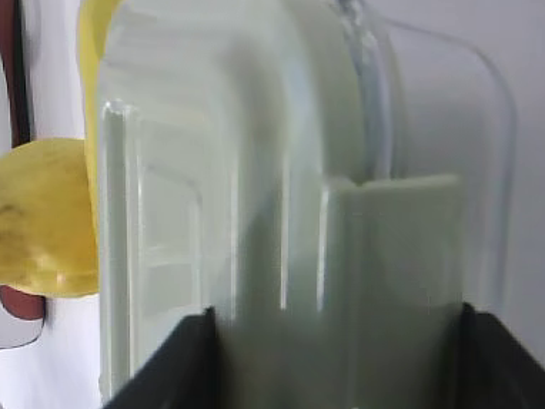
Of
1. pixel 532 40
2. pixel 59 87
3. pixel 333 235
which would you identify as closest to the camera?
pixel 333 235

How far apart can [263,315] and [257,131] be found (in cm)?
2.7

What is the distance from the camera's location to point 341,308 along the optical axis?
3.71 inches

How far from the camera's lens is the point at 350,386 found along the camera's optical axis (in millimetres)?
96

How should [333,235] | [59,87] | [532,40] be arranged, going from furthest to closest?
[59,87]
[532,40]
[333,235]

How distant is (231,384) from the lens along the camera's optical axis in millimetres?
108

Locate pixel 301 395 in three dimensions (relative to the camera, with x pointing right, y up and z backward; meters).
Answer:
(0.004, -0.027, -0.099)

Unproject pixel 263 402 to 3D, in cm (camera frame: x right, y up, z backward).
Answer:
(-0.1, -2.9, -10.4)

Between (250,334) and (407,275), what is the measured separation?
25 mm

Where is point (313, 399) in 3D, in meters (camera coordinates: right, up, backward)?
(0.006, -0.027, -0.098)

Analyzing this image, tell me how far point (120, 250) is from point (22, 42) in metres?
0.330

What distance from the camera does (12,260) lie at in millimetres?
276

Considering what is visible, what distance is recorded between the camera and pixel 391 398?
0.097 metres

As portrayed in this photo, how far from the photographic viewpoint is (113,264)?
0.155 metres

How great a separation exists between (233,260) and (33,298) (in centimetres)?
39.3

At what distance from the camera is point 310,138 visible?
0.316ft

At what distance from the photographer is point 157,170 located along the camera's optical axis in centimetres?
13.5

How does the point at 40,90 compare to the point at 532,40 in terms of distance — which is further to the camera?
the point at 40,90

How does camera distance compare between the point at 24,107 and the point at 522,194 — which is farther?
the point at 24,107

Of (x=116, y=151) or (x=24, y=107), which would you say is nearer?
(x=116, y=151)

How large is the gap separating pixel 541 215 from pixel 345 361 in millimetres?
63

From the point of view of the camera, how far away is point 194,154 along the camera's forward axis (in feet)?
0.394

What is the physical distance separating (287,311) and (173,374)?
18 millimetres
